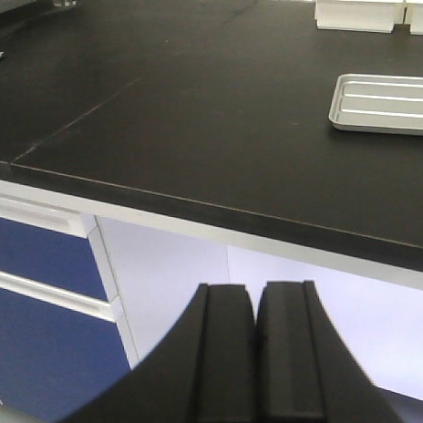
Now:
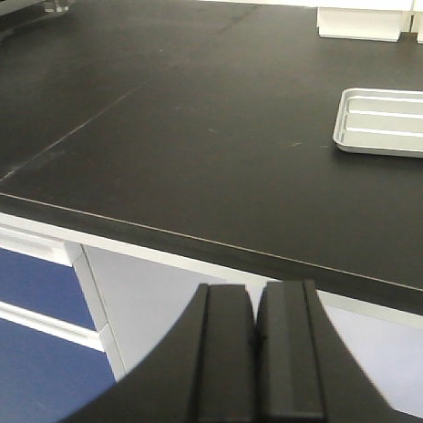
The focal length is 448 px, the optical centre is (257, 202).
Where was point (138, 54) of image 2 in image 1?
[144, 44]
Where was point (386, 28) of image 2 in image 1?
[380, 20]
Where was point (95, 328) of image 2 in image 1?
[107, 299]
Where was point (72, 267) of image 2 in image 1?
[87, 239]
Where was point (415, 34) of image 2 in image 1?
[408, 25]
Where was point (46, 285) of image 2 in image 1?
[61, 258]
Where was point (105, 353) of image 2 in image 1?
[115, 323]
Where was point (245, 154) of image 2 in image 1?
[248, 132]
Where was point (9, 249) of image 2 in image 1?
[27, 223]
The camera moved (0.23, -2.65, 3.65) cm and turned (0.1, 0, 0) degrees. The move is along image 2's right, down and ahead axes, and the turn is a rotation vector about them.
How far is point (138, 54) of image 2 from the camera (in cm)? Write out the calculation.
Match in image 1: (144, 44)
Lens distortion: small
Without the rotation = (144, 44) rotated by (-0.1, 0, 0) degrees = (144, 45)
Disparity in y = 45 - 54 = -9 px, too small to triangulate
Depth by eye ~ 71.6 cm
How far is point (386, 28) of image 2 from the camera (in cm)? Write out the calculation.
Match in image 1: (380, 20)
Lens distortion: small
Without the rotation = (380, 20) rotated by (-0.1, 0, 0) degrees = (380, 21)
Disparity in y = 21 - 28 = -7 px, too small to triangulate
Depth by eye ~ 71.0 cm
